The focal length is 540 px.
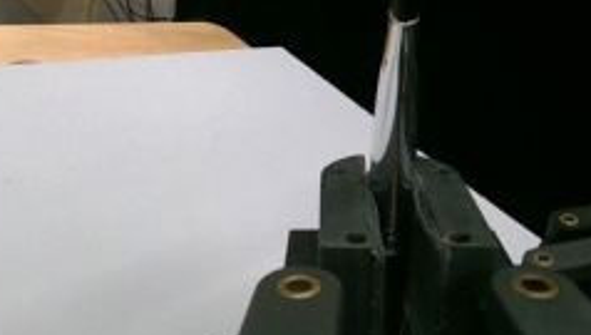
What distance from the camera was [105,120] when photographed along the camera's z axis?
381 mm

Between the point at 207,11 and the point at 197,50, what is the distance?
94.5 centimetres

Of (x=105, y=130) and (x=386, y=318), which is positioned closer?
(x=386, y=318)

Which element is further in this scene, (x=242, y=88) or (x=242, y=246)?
(x=242, y=88)

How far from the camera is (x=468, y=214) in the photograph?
86 mm

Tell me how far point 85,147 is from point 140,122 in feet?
0.17

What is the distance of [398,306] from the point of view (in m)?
0.10

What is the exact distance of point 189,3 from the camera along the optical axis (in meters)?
1.49

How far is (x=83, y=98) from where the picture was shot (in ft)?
1.29

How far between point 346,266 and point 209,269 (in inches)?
9.10

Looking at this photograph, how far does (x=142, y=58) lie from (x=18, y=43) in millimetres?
100

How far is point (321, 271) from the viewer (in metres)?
0.08

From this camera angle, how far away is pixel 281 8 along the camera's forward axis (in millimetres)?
1467

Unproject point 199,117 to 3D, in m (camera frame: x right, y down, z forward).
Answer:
(-0.073, -0.038, 0.423)

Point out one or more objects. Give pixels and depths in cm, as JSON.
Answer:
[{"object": "brush", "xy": [398, 85], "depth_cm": 8.9}]

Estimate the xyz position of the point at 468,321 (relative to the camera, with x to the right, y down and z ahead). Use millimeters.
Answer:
(26, 23, 79)

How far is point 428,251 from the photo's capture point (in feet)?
0.27

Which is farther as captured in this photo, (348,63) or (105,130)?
(348,63)
